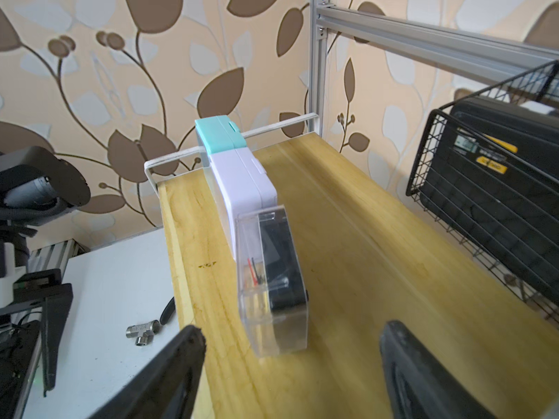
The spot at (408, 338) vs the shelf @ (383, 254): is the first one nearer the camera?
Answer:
yep
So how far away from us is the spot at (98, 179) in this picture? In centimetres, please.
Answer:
59.0 cm from the camera.
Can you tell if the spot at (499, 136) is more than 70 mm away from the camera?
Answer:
yep
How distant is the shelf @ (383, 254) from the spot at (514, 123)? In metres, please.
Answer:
I'd say 0.111 m.
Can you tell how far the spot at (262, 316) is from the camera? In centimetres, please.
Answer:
Around 10.2 cm.
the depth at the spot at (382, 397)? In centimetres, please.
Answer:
Estimated at 12.2 cm.
